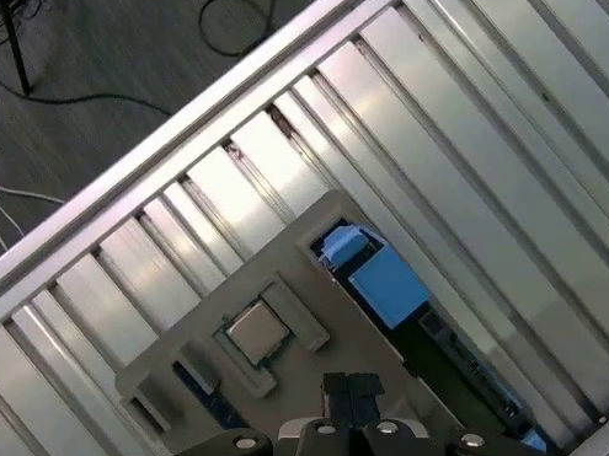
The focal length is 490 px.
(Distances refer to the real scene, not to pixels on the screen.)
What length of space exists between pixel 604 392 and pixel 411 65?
0.900ft

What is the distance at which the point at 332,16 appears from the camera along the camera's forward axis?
0.35m

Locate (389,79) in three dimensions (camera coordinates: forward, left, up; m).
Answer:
(0.352, -0.062, 0.109)

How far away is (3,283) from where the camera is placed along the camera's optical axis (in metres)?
0.35

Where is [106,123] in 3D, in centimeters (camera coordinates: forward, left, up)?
(119.6, 48.5, 25.7)

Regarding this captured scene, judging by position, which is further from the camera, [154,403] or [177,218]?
[177,218]

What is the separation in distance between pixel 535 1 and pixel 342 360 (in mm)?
296

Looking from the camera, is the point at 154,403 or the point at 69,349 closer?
the point at 154,403

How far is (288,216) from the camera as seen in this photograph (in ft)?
1.15

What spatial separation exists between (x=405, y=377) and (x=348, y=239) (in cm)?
19.0

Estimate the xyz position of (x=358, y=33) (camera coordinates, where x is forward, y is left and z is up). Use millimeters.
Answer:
(348, -39, 141)

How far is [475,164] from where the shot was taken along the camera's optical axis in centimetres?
34.8

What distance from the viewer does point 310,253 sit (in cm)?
30.6

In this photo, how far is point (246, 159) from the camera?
1.170ft

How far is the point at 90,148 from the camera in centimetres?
119.9

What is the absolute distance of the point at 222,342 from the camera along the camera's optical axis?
0.33 meters

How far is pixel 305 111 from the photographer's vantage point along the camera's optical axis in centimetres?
35.0

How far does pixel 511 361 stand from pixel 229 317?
0.20 m

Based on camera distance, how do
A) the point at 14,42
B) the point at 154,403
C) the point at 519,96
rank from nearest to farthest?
the point at 154,403 < the point at 519,96 < the point at 14,42

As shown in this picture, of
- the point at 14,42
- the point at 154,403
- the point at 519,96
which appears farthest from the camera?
the point at 14,42

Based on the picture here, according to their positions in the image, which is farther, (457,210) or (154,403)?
(457,210)

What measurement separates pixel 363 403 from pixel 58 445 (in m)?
0.30

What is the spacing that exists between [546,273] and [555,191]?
6.0 cm
